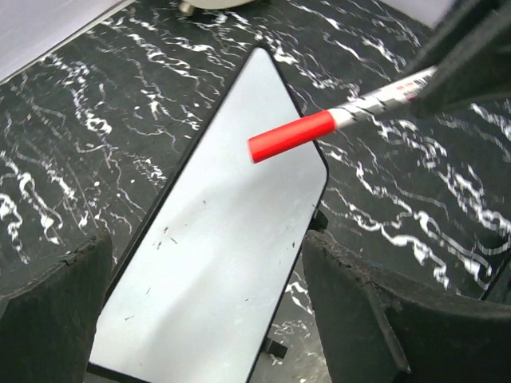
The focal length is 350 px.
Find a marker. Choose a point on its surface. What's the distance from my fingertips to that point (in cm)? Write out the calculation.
Where the fingertips would meet: at (206, 236), depth ≈ 14.9 cm
Marker: at (275, 141), depth ≈ 15.5 cm
Forward = object depth − fingertip depth = 15.5 − 14.9 = 0.6 cm
Right of the fingertips ≈ 3.1 cm
Down from the fingertips ≈ -4.1 cm
Distance = √(forward² + right² + down²) = √(0.6² + 3.1² + (-4.1)²) = 5.2 cm
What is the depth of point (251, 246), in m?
0.328
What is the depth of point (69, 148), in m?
0.493
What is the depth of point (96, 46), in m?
0.580
